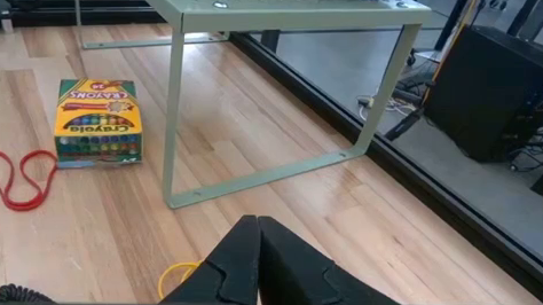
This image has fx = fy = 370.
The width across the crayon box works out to 2.8 in.
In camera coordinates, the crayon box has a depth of 12.8 in.
